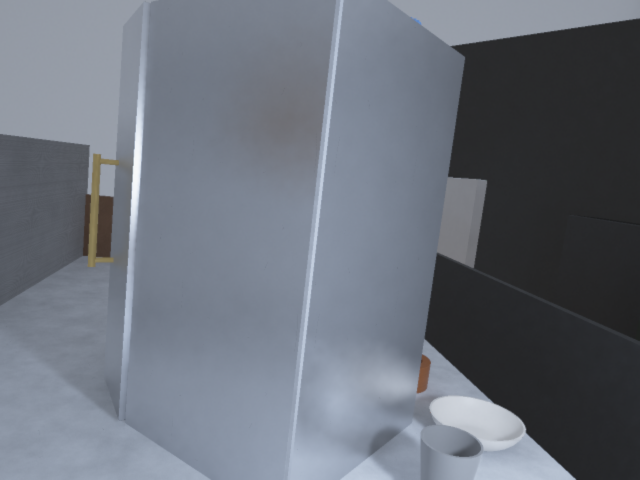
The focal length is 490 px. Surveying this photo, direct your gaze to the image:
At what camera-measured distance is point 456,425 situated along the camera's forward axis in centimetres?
78.0

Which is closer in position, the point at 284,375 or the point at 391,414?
the point at 284,375

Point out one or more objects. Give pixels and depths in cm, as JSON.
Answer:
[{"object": "bowl", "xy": [479, 420], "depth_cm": 79.3}]

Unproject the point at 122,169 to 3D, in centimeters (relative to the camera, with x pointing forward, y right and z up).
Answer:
(71.3, -28.5, 10.2)

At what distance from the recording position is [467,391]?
92.6cm

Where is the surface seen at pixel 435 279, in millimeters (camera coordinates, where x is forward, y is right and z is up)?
(1699, 398, -136)

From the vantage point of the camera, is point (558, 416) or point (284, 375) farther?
point (558, 416)

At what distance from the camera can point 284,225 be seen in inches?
19.76

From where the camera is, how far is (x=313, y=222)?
483 millimetres

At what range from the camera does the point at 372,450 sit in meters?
0.677

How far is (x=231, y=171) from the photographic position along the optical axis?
0.543m

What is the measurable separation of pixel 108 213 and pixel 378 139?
4.586ft

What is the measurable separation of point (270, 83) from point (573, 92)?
145.85 inches

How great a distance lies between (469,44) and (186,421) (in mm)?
4326

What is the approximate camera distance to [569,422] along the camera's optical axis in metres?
1.001

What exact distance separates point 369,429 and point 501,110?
3.846 m

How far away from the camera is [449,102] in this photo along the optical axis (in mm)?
688

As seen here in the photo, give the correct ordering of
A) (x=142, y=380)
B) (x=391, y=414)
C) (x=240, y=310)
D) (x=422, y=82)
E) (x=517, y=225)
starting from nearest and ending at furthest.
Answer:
1. (x=240, y=310)
2. (x=422, y=82)
3. (x=142, y=380)
4. (x=391, y=414)
5. (x=517, y=225)
